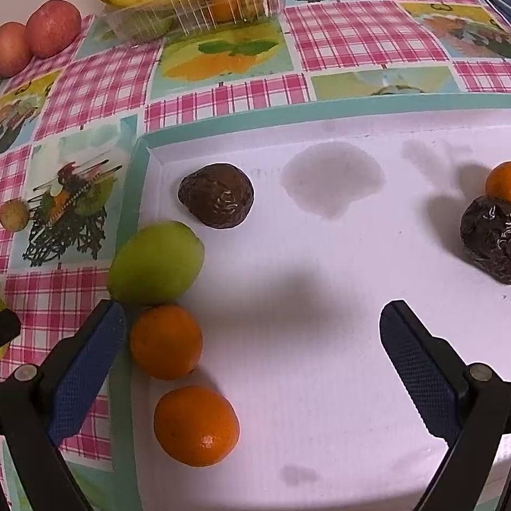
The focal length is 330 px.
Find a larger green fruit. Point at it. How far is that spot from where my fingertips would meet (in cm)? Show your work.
Where the fingertips would meet: at (252, 303), depth ≈ 12.9 cm
Larger green fruit: at (160, 261), depth ≈ 13.8 cm
Ahead = object depth - fingertip depth = 13.8 - 12.9 = 0.9 cm
Right of the fingertips ≈ -4.0 cm
Down from the fingertips ≈ -1.5 cm
Distance = √(ahead² + right² + down²) = √(0.9² + (-4.0)² + (-1.5)²) = 4.4 cm
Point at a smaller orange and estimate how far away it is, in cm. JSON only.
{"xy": [166, 341], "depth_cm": 12.8}
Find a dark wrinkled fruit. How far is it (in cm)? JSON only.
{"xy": [501, 246], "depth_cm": 11.8}
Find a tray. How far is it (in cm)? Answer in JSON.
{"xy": [337, 455], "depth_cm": 11.7}
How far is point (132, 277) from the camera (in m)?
0.135
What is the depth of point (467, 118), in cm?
17.3
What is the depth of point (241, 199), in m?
0.158
